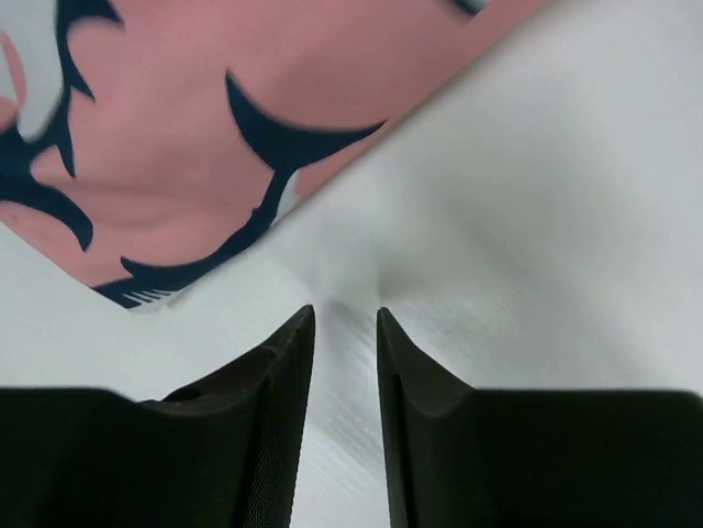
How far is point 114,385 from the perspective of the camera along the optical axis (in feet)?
0.614

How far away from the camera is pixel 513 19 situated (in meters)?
0.120

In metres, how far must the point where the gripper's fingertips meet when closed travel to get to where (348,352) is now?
0.027

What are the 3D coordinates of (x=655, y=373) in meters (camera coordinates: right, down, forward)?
(0.111, 0.042, 0.160)

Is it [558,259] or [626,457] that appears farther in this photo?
[558,259]

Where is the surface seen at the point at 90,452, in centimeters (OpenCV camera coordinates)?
(-2.1, 1.5, 3.3)

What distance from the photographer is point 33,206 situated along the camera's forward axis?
0.147m

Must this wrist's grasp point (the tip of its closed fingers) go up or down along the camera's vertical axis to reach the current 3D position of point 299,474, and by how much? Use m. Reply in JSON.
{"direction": "down", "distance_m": 0.079}

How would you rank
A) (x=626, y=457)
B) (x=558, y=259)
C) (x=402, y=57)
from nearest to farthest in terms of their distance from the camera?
(x=626, y=457)
(x=402, y=57)
(x=558, y=259)

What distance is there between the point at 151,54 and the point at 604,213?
14.9 cm

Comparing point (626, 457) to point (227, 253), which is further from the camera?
point (227, 253)

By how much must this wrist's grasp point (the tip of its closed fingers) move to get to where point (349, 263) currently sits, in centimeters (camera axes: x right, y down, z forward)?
(0.2, -1.8, 0.6)

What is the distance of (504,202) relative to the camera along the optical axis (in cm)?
14.2

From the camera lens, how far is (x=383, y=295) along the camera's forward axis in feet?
0.521

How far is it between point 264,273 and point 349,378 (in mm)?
55

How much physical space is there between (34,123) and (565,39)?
0.167 metres

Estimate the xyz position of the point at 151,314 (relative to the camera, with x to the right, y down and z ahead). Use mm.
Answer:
(-84, 21, 171)

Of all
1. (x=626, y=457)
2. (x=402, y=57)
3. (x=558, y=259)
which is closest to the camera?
(x=626, y=457)

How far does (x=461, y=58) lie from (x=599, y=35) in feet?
0.128

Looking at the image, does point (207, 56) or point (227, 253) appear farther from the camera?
point (227, 253)

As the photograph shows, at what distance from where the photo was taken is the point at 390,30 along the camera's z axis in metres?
0.119

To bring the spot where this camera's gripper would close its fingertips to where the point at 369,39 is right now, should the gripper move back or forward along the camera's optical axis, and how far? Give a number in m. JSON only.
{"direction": "back", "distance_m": 0.029}

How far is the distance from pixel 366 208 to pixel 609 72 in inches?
3.27

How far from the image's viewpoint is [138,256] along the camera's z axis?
15.3 cm

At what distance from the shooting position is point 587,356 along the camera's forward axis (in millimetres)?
160

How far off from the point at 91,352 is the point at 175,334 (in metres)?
0.041

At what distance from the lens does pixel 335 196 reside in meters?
0.146
